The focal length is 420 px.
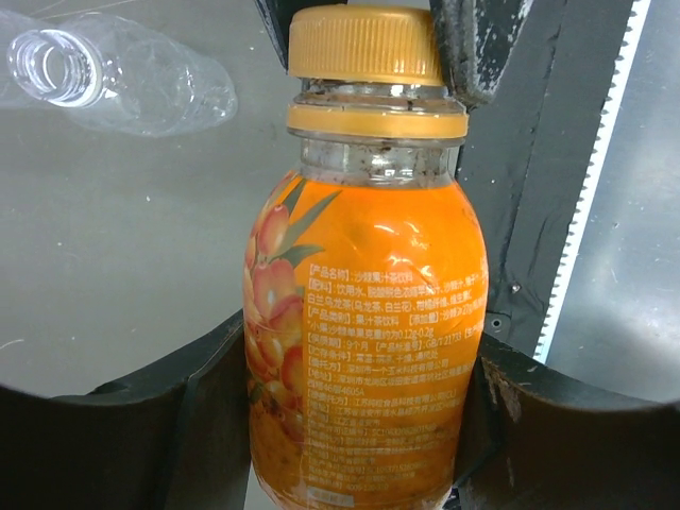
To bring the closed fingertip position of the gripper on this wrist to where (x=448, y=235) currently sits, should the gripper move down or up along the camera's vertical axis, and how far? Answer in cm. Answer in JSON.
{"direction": "up", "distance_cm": 2.3}

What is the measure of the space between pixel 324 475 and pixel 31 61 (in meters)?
0.20

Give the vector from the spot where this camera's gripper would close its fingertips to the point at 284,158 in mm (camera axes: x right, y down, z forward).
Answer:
(-57, -108, 233)

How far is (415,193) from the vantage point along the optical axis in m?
0.08

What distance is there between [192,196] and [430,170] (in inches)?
13.89

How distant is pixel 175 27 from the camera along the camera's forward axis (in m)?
0.35

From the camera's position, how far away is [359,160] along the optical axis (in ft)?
0.26

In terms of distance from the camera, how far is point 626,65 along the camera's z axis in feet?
1.13

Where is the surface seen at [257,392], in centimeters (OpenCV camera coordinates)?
(-2.1, 3.3, 9.9)

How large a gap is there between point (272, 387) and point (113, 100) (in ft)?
0.59

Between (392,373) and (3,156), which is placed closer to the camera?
(392,373)

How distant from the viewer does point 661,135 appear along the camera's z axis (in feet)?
1.18

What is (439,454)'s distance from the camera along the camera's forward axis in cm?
9.5

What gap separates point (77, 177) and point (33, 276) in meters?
0.12

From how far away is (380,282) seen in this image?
0.08 m

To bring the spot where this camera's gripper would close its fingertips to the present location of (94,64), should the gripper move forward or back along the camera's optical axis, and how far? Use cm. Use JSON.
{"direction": "forward", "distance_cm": 3.4}

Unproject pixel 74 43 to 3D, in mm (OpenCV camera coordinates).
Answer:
(-118, -93, 179)

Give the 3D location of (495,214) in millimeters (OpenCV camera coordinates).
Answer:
(141, -39, 388)

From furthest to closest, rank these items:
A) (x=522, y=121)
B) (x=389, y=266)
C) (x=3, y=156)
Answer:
(x=3, y=156)
(x=522, y=121)
(x=389, y=266)

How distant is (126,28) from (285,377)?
220 millimetres

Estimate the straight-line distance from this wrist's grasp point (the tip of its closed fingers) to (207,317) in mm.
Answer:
321

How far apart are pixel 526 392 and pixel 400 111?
54mm

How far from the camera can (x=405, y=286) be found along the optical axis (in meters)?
0.08

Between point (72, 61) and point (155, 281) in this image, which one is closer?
point (72, 61)

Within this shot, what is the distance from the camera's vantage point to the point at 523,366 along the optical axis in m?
0.09

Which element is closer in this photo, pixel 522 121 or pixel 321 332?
pixel 321 332

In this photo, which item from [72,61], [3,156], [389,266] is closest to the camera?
[389,266]
